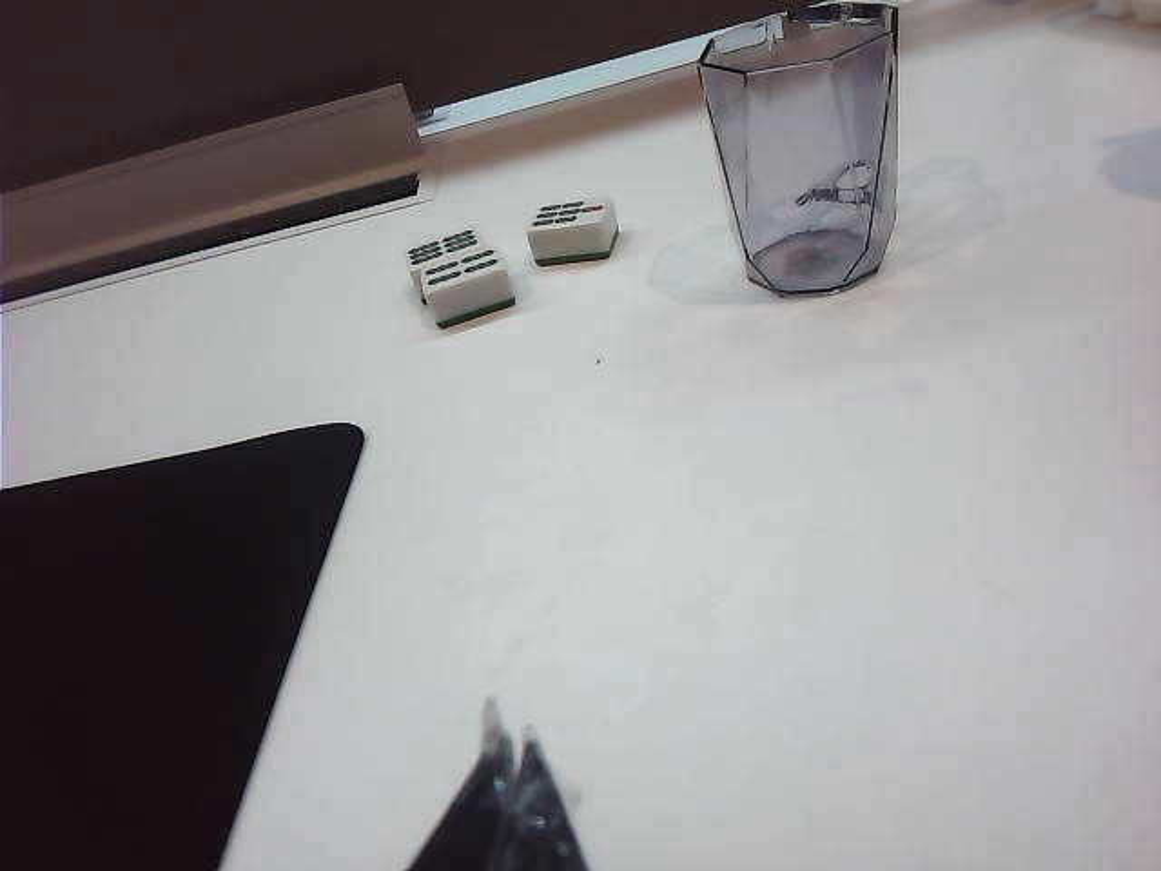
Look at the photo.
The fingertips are 11.5 cm off the table.
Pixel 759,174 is 5.9 cm above the table.
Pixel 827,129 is 7.3 cm above the table.
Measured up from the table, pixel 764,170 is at 6.1 cm.
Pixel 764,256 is 1.9 cm above the table.
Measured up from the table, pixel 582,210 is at 2.2 cm.
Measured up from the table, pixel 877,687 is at 0.0 cm.
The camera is 19.9 cm above the table.
